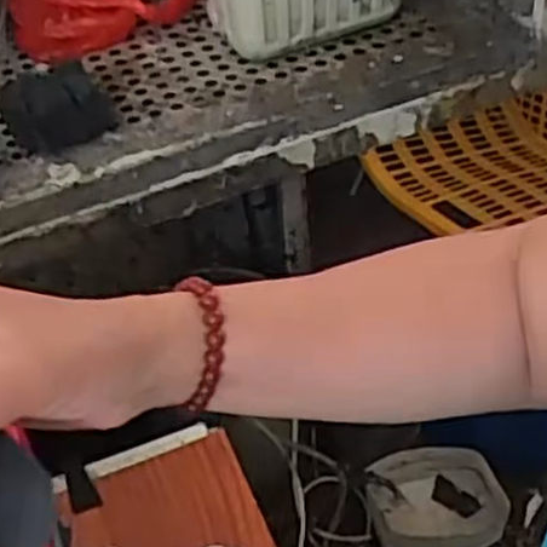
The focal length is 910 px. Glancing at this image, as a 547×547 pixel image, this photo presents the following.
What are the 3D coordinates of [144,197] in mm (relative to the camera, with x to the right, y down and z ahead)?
(-116, -69, 824)

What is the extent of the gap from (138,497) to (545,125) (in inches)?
38.21

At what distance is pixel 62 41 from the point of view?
99.2 centimetres

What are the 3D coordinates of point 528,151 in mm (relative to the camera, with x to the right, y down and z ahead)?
(410, -196, 1450)

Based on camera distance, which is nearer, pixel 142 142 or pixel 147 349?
pixel 147 349

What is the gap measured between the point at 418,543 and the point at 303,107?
0.732 m

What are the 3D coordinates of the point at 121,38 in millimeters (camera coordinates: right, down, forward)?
(-167, -260, 1000)

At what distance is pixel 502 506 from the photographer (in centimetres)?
134.0

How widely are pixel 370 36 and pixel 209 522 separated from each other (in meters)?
0.546

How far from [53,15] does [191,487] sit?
0.557 metres

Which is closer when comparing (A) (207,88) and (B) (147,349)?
(B) (147,349)

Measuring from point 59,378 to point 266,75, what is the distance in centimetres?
66.1

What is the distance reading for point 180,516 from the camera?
0.688 meters

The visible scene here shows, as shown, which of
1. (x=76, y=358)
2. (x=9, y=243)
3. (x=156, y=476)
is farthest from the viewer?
(x=9, y=243)

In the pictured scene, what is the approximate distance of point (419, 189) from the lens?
1394mm

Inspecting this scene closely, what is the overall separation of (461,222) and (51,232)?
28.66 inches

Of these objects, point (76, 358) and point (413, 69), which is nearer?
point (76, 358)

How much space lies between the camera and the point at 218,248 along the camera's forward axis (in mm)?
1528

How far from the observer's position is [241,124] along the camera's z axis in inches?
34.80

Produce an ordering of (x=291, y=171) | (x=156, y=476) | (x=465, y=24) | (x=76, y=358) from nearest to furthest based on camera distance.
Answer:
1. (x=76, y=358)
2. (x=156, y=476)
3. (x=291, y=171)
4. (x=465, y=24)

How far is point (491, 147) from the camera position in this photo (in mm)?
1478

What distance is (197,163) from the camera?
84.7cm

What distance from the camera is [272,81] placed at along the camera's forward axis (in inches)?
36.78
